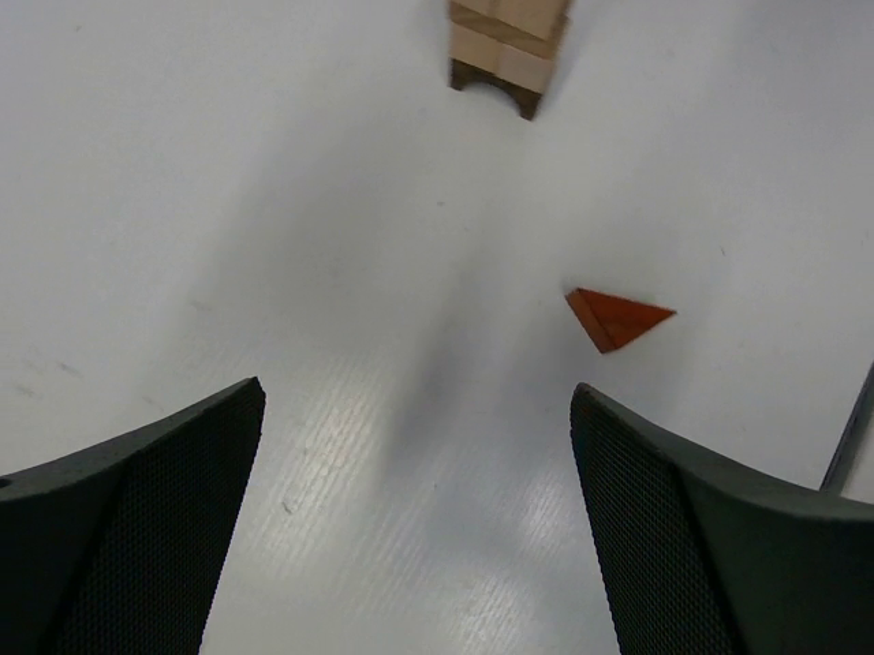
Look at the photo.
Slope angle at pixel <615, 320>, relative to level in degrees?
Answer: 17
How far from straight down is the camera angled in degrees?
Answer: 7
